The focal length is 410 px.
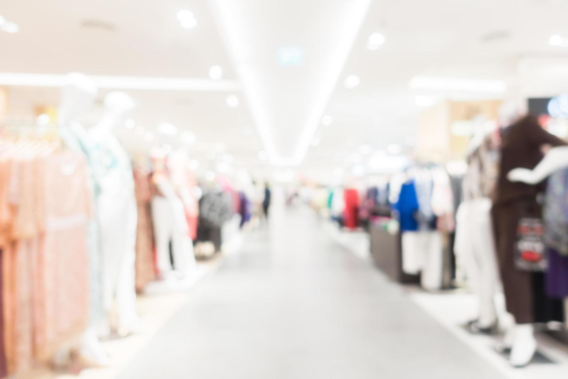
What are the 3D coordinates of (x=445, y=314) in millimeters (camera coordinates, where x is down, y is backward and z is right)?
(1050, -3445, 1363)

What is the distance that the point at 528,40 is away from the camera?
173 inches

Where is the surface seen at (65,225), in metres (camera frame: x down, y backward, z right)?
(0.18, -2.11, -1.13)

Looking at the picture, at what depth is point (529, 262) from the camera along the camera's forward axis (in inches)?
92.1

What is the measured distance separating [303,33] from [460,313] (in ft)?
12.1

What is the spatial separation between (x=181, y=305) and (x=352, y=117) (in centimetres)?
640

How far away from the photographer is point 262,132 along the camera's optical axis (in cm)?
1209

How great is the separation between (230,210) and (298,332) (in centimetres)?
459

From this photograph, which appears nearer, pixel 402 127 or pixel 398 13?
pixel 398 13

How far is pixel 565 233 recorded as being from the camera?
207 centimetres

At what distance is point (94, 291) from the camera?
237 centimetres

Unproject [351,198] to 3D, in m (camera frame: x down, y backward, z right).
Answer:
(0.21, -8.96, 1.47)

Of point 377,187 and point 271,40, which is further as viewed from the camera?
point 377,187

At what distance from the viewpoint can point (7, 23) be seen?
13.3ft

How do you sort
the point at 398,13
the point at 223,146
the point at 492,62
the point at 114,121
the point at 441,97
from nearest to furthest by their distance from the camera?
the point at 114,121 → the point at 398,13 → the point at 492,62 → the point at 441,97 → the point at 223,146

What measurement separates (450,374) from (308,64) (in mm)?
5170

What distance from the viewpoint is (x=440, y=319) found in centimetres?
329

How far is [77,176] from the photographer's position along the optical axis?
7.18 ft

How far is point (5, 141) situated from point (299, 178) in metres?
30.1

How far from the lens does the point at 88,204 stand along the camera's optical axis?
226 cm

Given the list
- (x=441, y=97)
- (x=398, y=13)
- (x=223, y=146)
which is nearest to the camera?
(x=398, y=13)

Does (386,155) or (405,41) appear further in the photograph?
(386,155)

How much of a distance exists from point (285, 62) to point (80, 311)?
14.9ft
